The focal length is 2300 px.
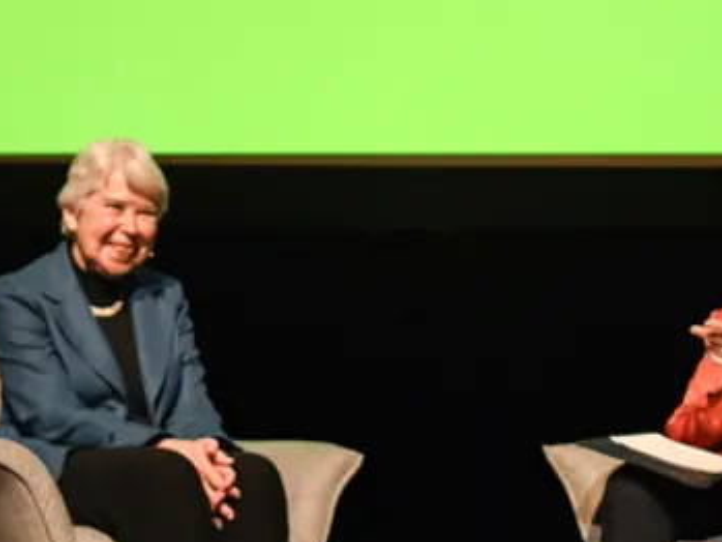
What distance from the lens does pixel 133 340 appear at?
3971 millimetres

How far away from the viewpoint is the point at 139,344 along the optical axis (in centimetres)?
396

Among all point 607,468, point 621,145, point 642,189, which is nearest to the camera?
point 607,468

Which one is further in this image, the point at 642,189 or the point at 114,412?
the point at 642,189

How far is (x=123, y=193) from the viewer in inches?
152

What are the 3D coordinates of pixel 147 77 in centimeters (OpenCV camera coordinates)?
(-45, -41, 491)

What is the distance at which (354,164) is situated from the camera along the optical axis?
17.5 ft

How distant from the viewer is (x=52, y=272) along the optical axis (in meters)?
3.90

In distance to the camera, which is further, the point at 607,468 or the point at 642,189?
the point at 642,189

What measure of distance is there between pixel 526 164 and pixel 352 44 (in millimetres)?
814

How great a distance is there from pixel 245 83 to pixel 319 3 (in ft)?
0.77

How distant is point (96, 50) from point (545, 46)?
95cm

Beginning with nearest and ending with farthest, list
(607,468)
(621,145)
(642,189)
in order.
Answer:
(607,468) → (621,145) → (642,189)

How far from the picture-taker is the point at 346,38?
491 centimetres

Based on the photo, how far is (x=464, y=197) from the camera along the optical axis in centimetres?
583

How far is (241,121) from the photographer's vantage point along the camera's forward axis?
490cm

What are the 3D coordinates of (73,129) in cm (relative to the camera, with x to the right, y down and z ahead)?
(-61, -30, 492)

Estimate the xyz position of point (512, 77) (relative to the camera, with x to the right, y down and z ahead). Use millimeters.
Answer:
(321, -411, 4885)

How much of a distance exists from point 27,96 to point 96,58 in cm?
16

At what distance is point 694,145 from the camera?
4.85 m

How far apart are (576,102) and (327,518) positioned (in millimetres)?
1338

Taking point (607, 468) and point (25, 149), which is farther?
point (25, 149)

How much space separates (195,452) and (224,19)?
58.4 inches
